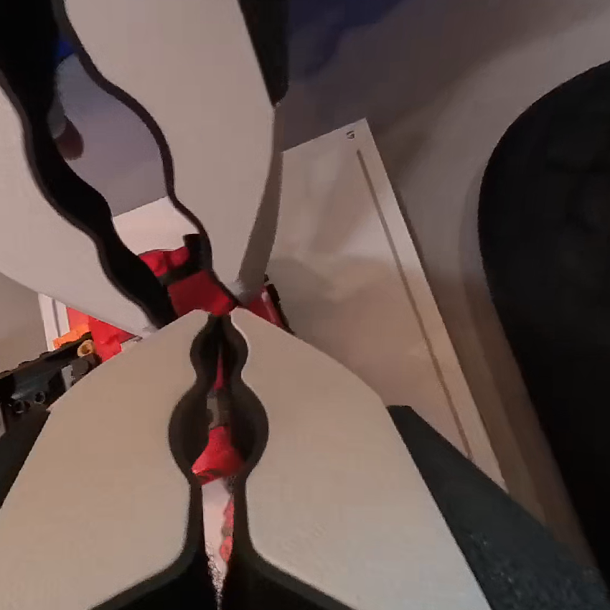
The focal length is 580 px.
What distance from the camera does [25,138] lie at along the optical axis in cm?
9.8

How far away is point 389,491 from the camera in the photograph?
0.08 meters

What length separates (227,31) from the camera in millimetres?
100

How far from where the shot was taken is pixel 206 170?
114 millimetres

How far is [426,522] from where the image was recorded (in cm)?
7.7

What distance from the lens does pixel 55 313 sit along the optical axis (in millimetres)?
196

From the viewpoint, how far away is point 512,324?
0.17 metres

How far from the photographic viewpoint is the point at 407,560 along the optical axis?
0.233 feet
